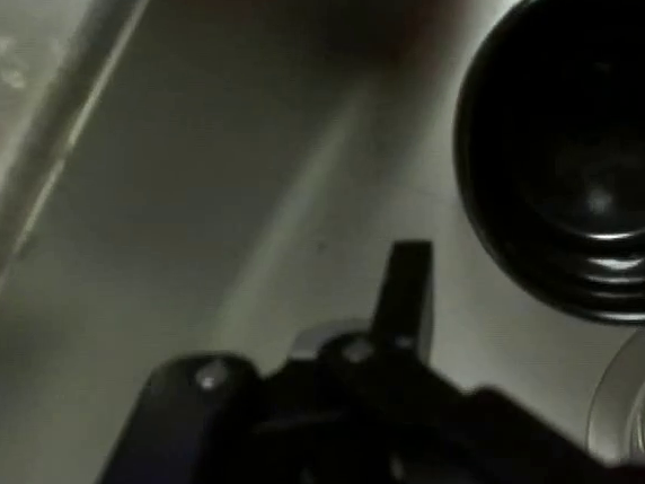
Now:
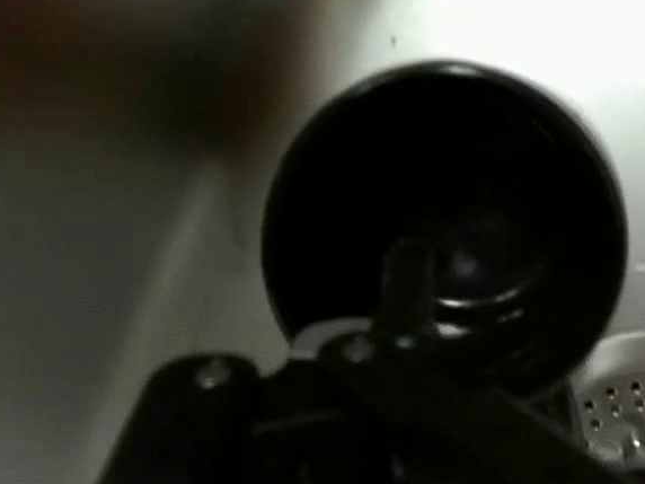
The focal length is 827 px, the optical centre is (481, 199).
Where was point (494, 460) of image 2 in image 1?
on the gripper
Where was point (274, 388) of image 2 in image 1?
on the gripper
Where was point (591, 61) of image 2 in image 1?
out of view
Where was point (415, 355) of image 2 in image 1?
on the gripper
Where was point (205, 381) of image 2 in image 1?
on the gripper
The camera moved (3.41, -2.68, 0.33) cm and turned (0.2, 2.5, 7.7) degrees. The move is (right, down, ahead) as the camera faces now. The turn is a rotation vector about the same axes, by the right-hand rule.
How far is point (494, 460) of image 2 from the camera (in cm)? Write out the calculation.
In image 1: it moves with the camera, so can't triangulate
Estimated depth ≈ 8.7 cm
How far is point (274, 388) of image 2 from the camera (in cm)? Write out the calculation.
In image 1: it moves with the camera, so can't triangulate
Estimated depth ≈ 11.6 cm
